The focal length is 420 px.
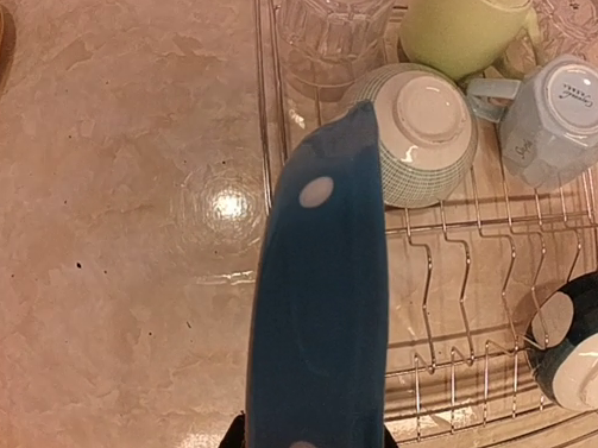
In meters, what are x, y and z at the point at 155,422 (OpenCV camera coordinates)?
(-0.121, 0.166, 0.312)

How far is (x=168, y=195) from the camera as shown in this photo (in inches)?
12.80

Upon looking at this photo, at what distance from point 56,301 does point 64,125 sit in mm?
153

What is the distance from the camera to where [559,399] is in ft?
0.815

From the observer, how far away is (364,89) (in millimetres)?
276

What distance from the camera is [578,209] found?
343 mm

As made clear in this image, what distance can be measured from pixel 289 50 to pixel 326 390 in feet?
1.060

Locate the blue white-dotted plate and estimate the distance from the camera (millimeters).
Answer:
[319, 317], 71 millimeters

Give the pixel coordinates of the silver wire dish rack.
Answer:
(265, 115)

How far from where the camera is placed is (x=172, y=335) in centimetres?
31.8

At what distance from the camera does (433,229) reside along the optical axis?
12.33 inches

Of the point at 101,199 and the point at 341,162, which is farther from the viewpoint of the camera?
the point at 101,199

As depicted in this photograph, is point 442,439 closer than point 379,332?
No

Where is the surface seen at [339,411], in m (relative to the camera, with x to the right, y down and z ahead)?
(0.007, 0.031, 0.065)

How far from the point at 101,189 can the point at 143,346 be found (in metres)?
0.133

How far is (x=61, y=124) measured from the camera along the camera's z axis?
32.4cm

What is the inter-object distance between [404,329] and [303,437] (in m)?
0.280

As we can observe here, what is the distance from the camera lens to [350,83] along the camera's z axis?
311 mm

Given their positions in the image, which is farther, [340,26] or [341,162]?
[340,26]
